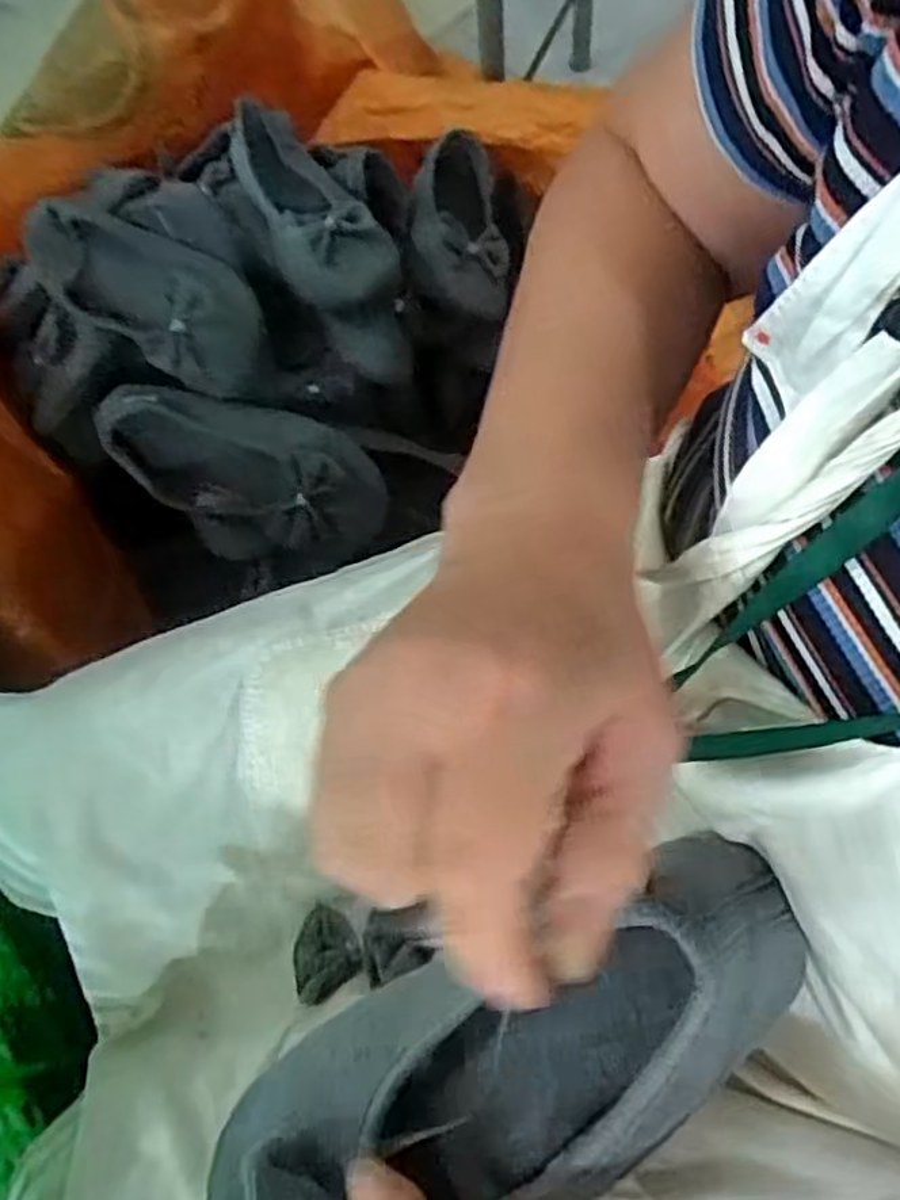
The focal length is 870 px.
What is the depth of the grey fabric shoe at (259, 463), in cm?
70.8
